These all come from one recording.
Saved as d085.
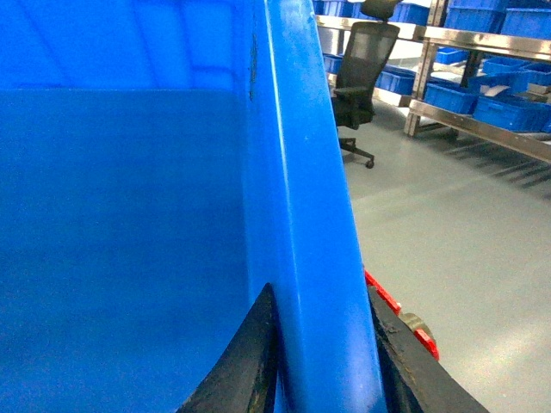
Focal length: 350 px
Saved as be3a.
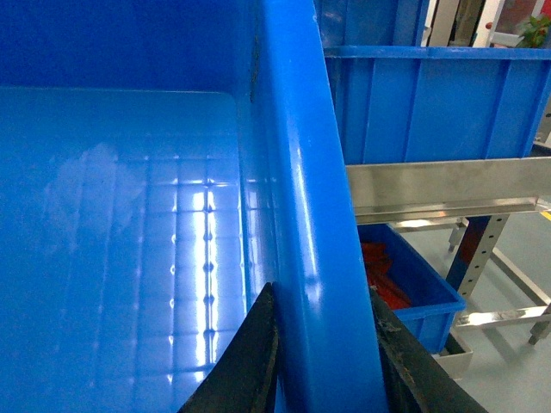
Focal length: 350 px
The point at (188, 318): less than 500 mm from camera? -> Yep
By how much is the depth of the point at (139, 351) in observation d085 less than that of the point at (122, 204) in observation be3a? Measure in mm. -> 33 mm
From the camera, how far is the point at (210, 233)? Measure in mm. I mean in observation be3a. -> Around 237 mm
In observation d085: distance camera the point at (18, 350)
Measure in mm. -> Around 199 mm
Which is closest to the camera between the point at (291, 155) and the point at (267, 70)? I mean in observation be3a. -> The point at (291, 155)
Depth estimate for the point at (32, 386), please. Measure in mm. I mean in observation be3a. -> Around 190 mm
